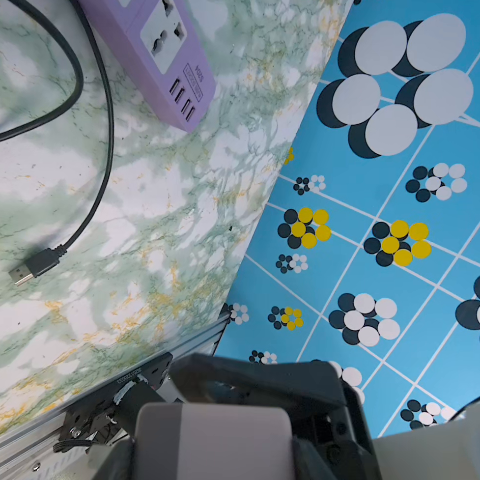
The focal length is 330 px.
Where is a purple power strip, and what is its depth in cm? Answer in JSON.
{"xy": [143, 24], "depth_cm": 19.9}
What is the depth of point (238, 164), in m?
0.453
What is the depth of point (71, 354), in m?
0.351
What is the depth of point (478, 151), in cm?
52.2
